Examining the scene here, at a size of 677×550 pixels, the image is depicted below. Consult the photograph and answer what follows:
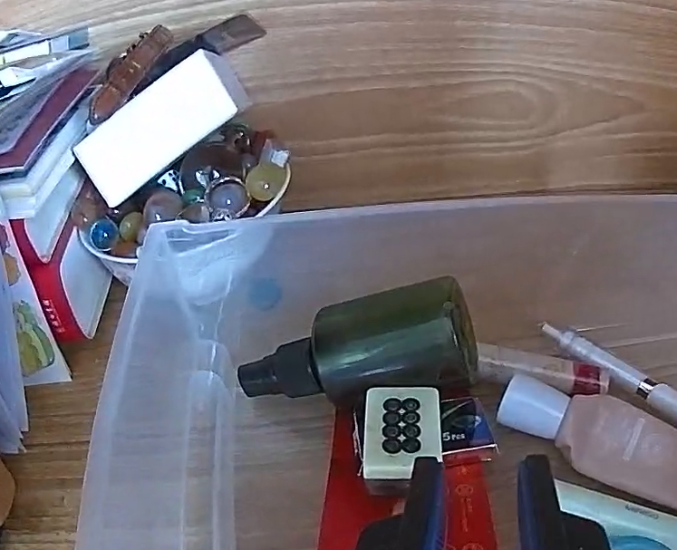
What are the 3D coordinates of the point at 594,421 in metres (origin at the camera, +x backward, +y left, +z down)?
(-0.182, -0.092, 0.053)

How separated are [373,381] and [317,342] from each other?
0.080 feet

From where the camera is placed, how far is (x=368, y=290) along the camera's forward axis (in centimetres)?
22.2

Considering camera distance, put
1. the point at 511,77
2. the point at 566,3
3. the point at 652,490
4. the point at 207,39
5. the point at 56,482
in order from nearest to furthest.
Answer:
1. the point at 652,490
2. the point at 56,482
3. the point at 207,39
4. the point at 566,3
5. the point at 511,77

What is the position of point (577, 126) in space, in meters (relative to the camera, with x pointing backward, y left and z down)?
(-0.319, -0.145, -0.097)

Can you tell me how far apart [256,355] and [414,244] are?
86mm

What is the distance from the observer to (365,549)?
88 mm

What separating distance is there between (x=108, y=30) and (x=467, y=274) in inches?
9.13

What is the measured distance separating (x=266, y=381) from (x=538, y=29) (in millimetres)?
237

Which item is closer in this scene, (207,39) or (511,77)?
(207,39)

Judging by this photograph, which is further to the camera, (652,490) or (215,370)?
(215,370)

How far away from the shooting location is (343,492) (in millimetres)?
173

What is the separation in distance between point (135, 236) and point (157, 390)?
95 mm

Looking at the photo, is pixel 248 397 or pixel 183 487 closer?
pixel 183 487

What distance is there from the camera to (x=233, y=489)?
19.8cm

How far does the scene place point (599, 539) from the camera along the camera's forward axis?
77 mm

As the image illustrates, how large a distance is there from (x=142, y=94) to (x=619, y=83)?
0.271m

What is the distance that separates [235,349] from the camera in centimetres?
23.8

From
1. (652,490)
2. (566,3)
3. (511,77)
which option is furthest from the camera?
(511,77)

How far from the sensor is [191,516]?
0.575ft

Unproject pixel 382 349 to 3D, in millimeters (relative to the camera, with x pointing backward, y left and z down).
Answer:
(-188, -15, 25)

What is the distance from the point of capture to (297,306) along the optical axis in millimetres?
226

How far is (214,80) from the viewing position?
223 mm
